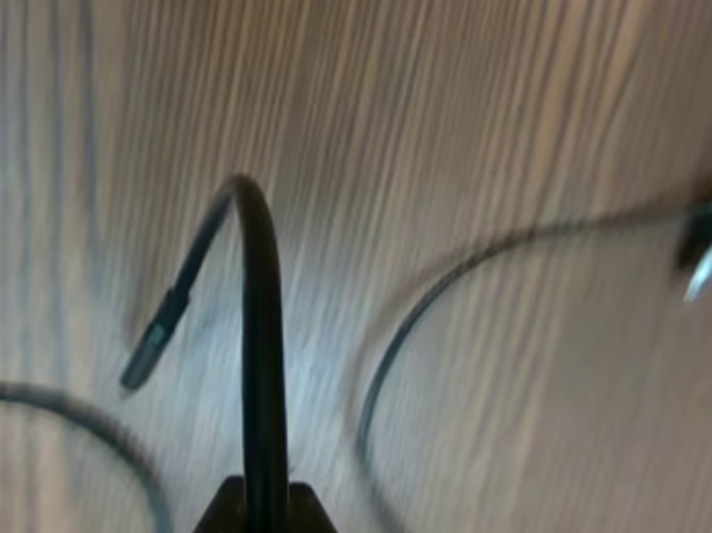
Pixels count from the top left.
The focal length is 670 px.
1. Is the spot at pixel (152,181) or is the spot at pixel (641,335) the farther one from the camera?
Ranking the spot at pixel (152,181) and the spot at pixel (641,335) by depth, the farther comes out as the spot at pixel (641,335).
2. Depth of the spot at pixel (33,17) from the viewer?
The spot at pixel (33,17) is at a depth of 18.5 cm.
3. Not the pixel distance, the real one: how far is the spot at pixel (152,181) from the spot at pixel (33,17)?
The Euclidean distance from the spot at pixel (152,181) to the spot at pixel (33,17) measures 5.8 cm.
4. What depth does the camera see the spot at pixel (70,398) at?
The picture puts the spot at pixel (70,398) at a depth of 21.2 cm.
